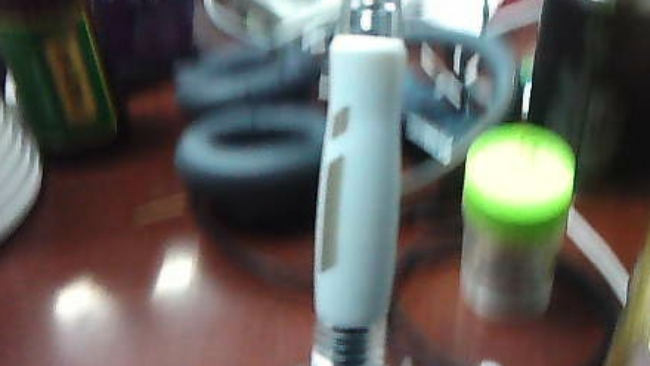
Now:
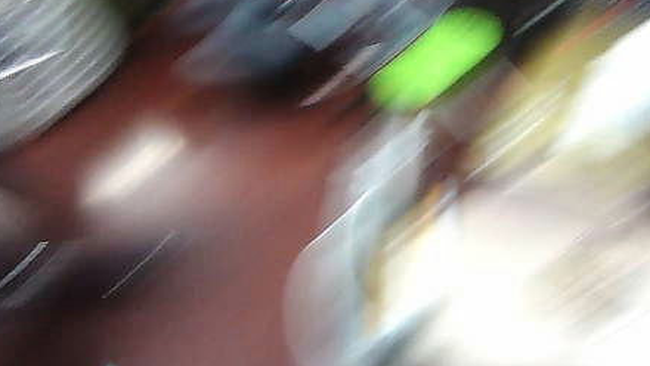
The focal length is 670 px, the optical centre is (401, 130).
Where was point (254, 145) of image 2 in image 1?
[248, 295]
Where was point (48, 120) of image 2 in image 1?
out of view
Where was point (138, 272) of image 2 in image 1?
out of view
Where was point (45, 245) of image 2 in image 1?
out of view
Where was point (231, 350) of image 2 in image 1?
out of view
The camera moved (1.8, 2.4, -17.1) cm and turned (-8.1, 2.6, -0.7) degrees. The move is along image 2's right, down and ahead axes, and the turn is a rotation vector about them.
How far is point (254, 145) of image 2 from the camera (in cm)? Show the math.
In image 1: (248, 295)
Lens distortion: small
With the camera's turn undone = (248, 295) rotated by (8.1, -2.6, 0.7) degrees = (218, 197)
Disparity in y = 197 - 145 = 52 px
Pixels from centre = 197 - 130 = 67 px
Depth = (focal length * move down - pixels from centre * move ahead) / disparity = (670 * 2.4 - 67 * (-17.1)) / 52 = (1608 - (-1145.7)) / 52 = 2753.7 / 52 = 53.0 cm
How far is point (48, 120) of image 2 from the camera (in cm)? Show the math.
In image 1: out of view, so can't triangulate
Depth: about 53.0 cm
